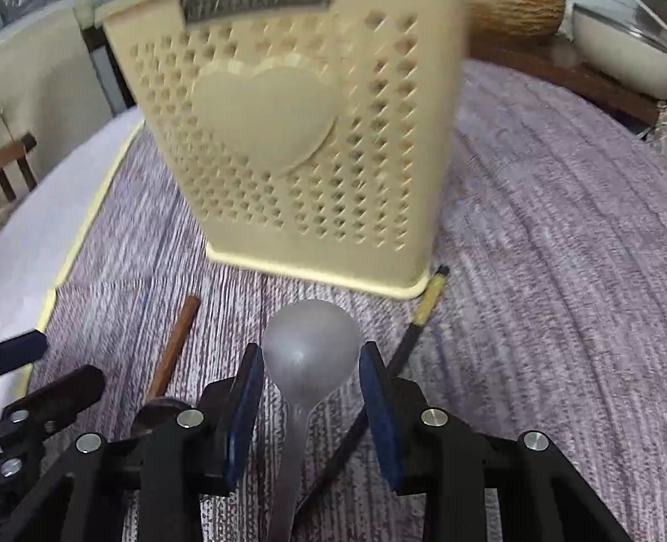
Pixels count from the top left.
As seen in the photo, which lies farther from the camera: the spot at column 183, row 257 or the spot at column 523, row 60?
the spot at column 523, row 60
Am I right that the spot at column 497, row 9 is closer to the camera than the spot at column 395, row 176, or not? (Y/N)
N
please estimate depth for the spot at column 207, row 464
Use meters. Round it.
0.06 metres
